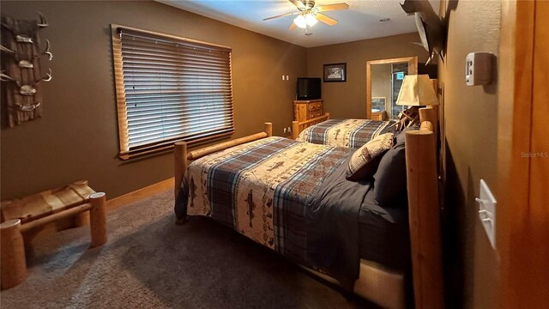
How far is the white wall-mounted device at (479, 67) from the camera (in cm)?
73.8
